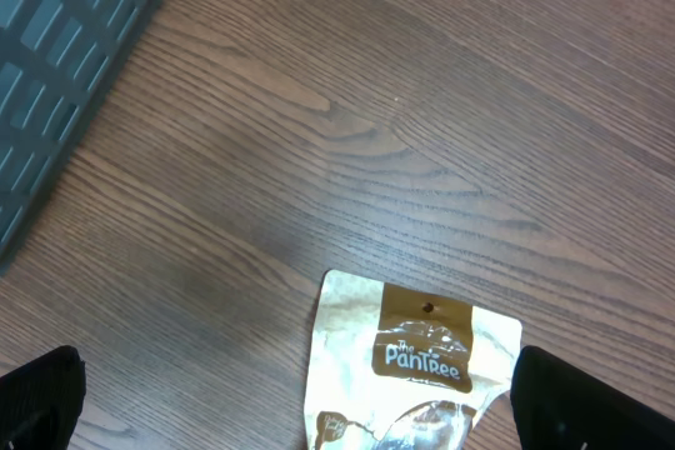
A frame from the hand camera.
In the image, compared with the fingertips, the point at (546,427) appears lower.
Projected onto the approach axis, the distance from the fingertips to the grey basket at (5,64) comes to 11.4 centimeters.
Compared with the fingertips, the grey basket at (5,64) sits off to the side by 12.2 centimeters to the left.
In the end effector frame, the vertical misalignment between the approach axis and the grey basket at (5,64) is 5.9 centimeters up.
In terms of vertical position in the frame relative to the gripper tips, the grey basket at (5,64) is further up.
